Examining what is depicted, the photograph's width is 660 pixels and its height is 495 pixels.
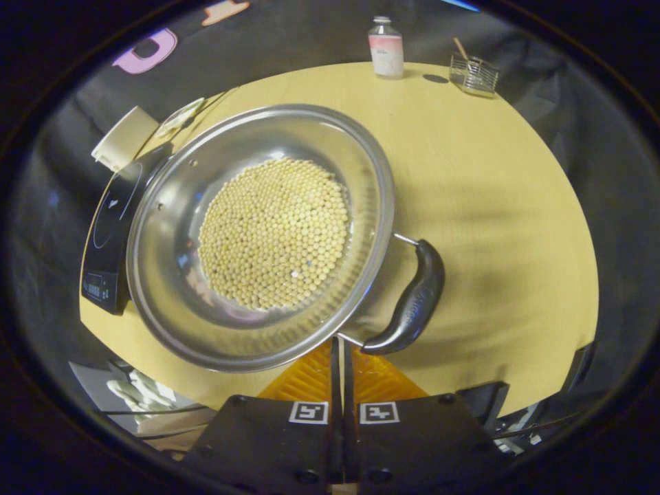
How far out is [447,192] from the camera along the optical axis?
0.674 feet

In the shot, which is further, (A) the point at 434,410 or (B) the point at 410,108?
(B) the point at 410,108

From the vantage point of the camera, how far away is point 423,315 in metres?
0.113

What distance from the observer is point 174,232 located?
24.5 cm

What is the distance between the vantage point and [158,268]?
221mm

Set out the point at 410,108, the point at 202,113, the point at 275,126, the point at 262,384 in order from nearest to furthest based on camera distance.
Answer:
1. the point at 262,384
2. the point at 275,126
3. the point at 410,108
4. the point at 202,113

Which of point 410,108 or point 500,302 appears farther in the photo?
point 410,108

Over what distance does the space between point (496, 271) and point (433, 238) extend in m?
0.076

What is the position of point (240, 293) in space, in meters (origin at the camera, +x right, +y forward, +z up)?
(-0.092, 0.210, -0.053)

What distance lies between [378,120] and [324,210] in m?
0.185

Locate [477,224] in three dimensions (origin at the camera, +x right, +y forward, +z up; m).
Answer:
(0.149, 0.187, 0.028)

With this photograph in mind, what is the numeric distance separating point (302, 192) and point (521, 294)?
0.845 feet

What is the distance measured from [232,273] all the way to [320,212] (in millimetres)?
118

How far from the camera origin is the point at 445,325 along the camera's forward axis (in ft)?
0.537

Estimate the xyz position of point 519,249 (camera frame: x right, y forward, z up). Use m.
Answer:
(0.196, 0.168, 0.000)

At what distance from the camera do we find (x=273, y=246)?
0.217m

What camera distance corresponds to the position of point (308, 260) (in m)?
0.205

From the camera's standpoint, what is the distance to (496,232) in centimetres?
18.0

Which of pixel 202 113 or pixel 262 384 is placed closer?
pixel 262 384

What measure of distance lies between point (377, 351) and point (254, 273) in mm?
149

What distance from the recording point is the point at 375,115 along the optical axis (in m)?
0.269

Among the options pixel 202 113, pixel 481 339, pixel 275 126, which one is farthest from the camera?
pixel 202 113

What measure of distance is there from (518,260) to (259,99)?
0.552 m
